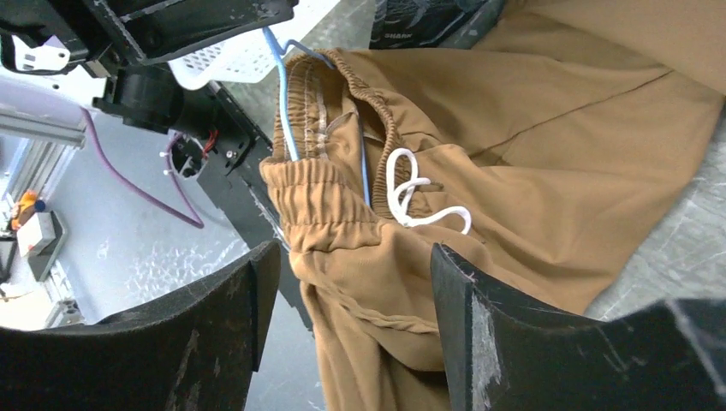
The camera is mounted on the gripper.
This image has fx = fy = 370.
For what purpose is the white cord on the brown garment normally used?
Tightening the waistband
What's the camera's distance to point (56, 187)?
29.3 inches
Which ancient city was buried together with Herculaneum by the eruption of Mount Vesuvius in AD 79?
The ancient city of Pompeii was buried by that eruption.
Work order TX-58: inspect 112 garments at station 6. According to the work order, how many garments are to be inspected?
The work order calls for 112 garments to be inspected.
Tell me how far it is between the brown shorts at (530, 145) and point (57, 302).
33.3 inches
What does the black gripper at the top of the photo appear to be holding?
It appears to be holding a thin blue object that resembles a clothes hanger.
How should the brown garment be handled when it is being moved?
It should be gripped firmly by the waistband and lifted gently so that the fabric does not snag or stretch.
